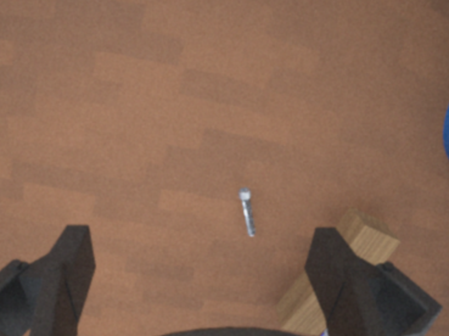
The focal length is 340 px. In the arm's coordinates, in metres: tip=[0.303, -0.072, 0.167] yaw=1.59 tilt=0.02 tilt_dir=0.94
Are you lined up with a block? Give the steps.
Block: pixel (365, 244)
Spot straight below the gripper: (193, 157)
Gap right in the picture ≈ 0.136 m
Gap up in the picture ≈ -0.056 m
Picture right, in the arm's axes = (cos(yaw), sin(yaw)) = (cos(1.59), sin(1.59)) = (-0.019, 1.000)
Picture up, in the arm's axes = (-sin(yaw), cos(yaw)) = (-1.000, -0.019)
Move = gap right · picture right + gap up · picture up = 0.136 · (-0.019, 1.000) + (-0.056) · (-1.000, -0.019) = (0.053, 0.137) m
Target = tip + move = (0.303, -0.072) + (0.053, 0.137) = (0.356, 0.065) m
Length of the move = √(0.053² + 0.137²) = 0.147 m
Lined up (within 0.02 m)? 0.147 ≥ 0.02, so no
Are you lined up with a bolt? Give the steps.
Bolt: pixel (247, 208)
Spot straight below the gripper: (193, 157)
Gap right in the picture ≈ 0.040 m
Gap up in the picture ≈ -0.037 m
Picture right, in the arm's axes = (cos(yaw), sin(yaw)) = (cos(1.59), sin(1.59)) = (-0.019, 1.000)
Picture up, in the arm's axes = (-sin(yaw), cos(yaw)) = (-1.000, -0.019)
Move = gap right · picture right + gap up · picture up = 0.040 · (-0.019, 1.000) + (-0.037) · (-1.000, -0.019) = (0.036, 0.041) m
Target = tip + move = (0.303, -0.072) + (0.036, 0.041) = (0.339, -0.031) m
Length of the move = √(0.036² + 0.041²) = 0.055 m
Lined up (within 0.02 m)? 0.055 ≥ 0.02, so no
